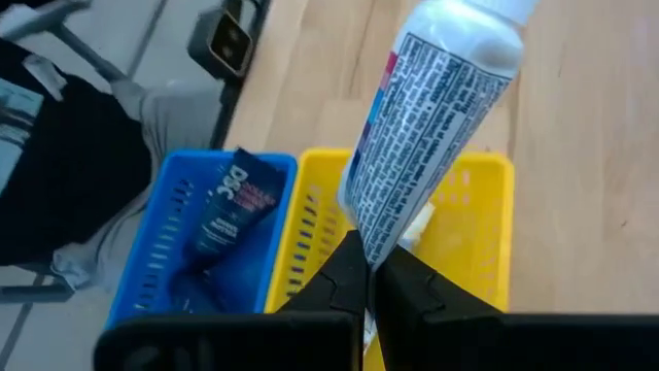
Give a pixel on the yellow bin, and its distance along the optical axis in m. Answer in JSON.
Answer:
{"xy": [469, 247], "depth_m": 0.198}

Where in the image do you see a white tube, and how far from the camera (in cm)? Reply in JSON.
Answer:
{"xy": [432, 114], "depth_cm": 6.5}

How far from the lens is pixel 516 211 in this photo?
0.196 m

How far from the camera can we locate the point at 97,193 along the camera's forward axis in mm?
598

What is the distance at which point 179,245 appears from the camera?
250 millimetres

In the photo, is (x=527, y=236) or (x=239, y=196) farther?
(x=239, y=196)

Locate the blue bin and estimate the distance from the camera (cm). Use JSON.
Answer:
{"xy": [170, 221], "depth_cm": 24.3}

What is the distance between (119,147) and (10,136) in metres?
0.151

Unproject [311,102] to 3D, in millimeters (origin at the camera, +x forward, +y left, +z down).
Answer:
(279, 17, -71)

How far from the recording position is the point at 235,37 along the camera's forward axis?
0.979 ft

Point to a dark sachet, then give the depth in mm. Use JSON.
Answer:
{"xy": [229, 201], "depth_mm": 216}

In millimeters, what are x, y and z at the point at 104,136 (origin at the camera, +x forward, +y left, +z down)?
(622, 427, -97)

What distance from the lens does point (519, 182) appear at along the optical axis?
0.200 meters

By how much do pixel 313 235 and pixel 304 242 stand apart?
0.010 metres

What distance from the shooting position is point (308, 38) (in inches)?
11.96

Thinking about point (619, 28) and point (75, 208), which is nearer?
point (619, 28)

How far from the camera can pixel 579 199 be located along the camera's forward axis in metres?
0.186

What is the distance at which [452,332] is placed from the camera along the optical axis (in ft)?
0.152

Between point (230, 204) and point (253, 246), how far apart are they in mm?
50

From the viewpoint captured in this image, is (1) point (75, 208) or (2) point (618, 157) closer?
(2) point (618, 157)

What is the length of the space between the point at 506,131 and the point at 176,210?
0.772ft
